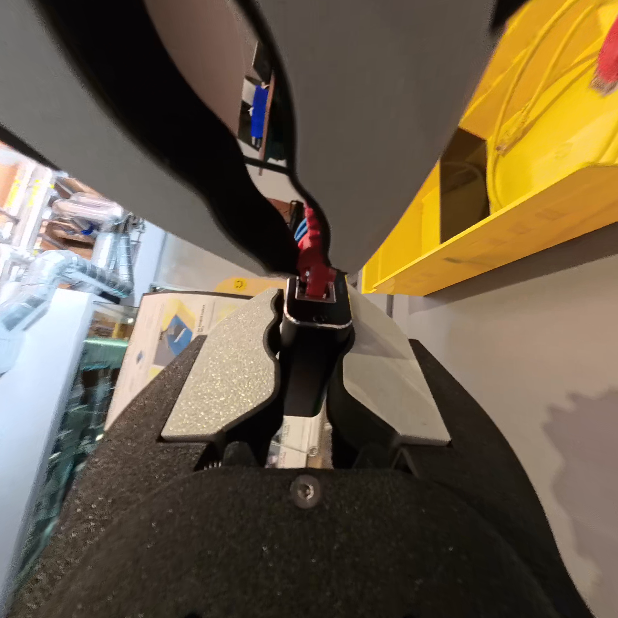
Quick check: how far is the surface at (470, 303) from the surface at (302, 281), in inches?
12.7
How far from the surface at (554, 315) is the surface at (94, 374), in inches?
188.3
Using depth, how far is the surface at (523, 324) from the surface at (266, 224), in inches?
12.0
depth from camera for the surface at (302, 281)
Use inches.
3.4
